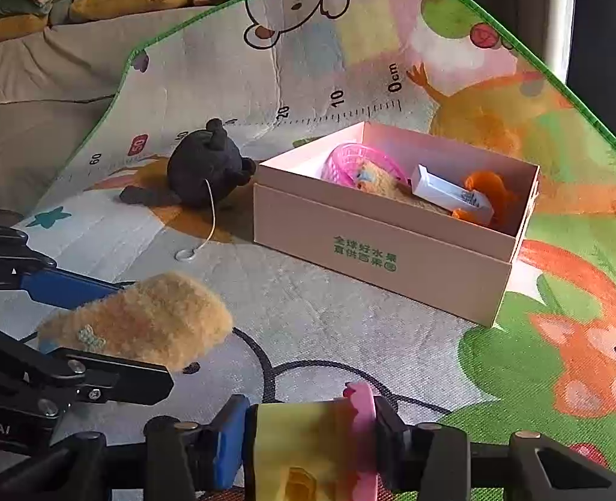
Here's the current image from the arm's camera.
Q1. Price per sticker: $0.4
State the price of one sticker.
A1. $0.4 per sticker

Q2. Let me know whether the open pink box at <378, 255> is farther from the camera than 20 cm. Format: JSON
A2. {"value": true}

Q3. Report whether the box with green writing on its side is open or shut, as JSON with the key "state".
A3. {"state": "open"}

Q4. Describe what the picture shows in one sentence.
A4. Black robot grippers hold a fuzzy tan item and a yellow and pink object over a cartoon-printed mat, with a dark plush toy and a pink box of small items behind them.

